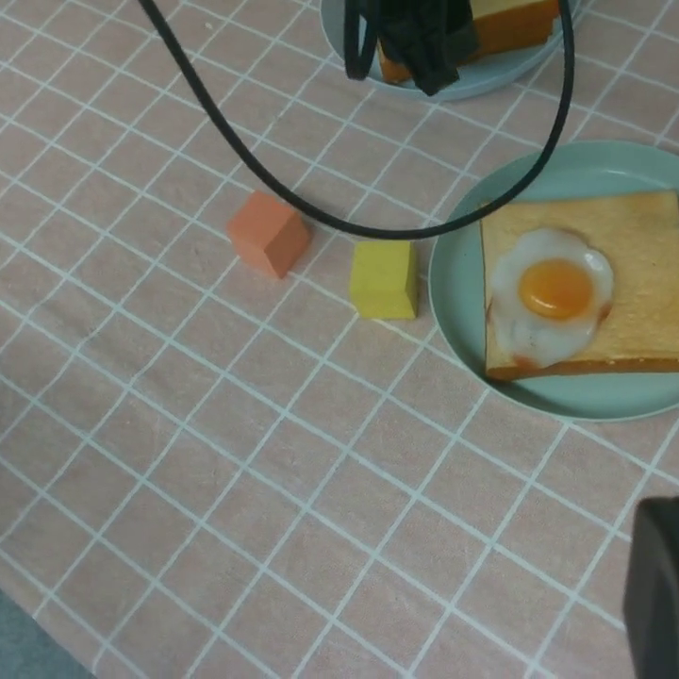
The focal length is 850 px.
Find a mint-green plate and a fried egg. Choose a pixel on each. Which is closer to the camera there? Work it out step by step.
Mint-green plate: at (598, 168), depth ~ 53.8 cm
Fried egg: at (552, 276), depth ~ 48.2 cm
Comparison: 48.2 < 53.8
Answer: fried egg
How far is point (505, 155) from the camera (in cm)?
56.6
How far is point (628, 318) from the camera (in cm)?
46.5
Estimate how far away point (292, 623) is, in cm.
45.5
